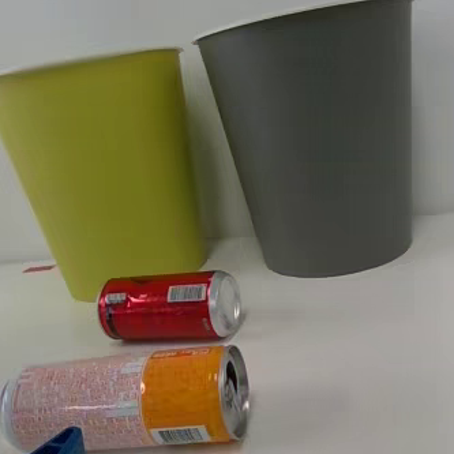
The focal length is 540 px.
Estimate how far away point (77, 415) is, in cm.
28.6
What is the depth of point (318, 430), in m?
0.297
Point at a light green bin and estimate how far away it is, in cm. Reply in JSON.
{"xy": [101, 172], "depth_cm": 49.2}
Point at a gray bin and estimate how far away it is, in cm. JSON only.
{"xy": [319, 139], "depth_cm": 45.1}
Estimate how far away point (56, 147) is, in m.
0.476
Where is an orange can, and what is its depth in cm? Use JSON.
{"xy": [127, 398], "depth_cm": 28.2}
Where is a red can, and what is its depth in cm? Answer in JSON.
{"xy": [168, 308], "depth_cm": 40.6}
